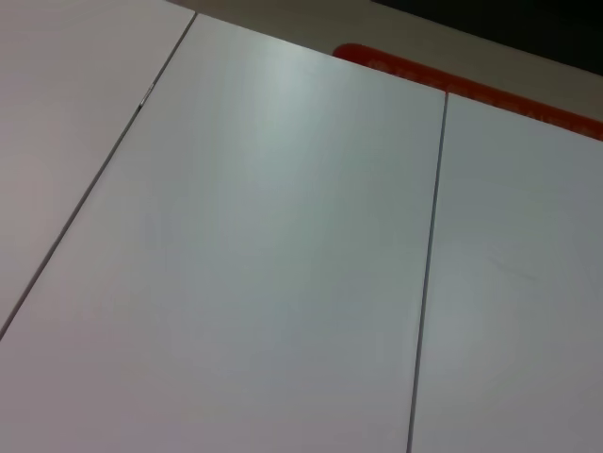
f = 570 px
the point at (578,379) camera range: 63.3 cm
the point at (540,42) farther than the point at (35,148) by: 161.9 cm
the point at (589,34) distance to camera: 223.0 cm
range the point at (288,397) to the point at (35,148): 39.5 cm
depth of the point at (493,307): 66.4 cm
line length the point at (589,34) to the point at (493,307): 199.4 cm
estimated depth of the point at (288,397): 55.2 cm
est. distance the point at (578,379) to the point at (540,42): 197.8 cm
